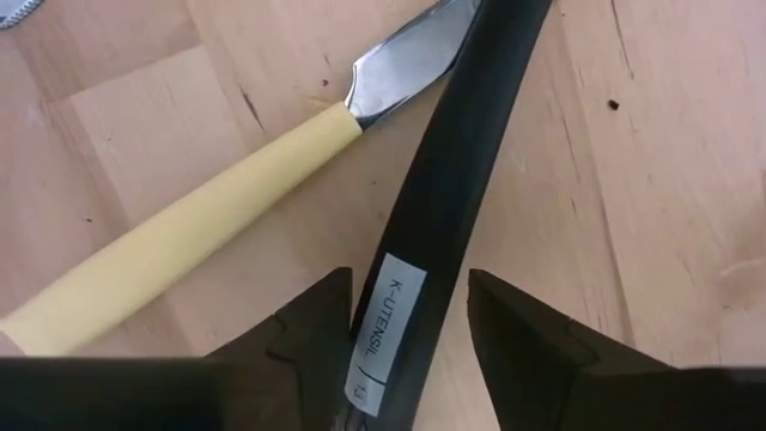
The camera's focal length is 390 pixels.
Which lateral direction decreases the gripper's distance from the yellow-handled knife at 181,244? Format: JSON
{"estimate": "left"}
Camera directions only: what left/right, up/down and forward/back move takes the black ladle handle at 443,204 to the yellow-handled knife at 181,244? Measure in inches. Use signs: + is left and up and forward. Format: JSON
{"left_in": 2.6, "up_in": -0.4, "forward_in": 0.8}
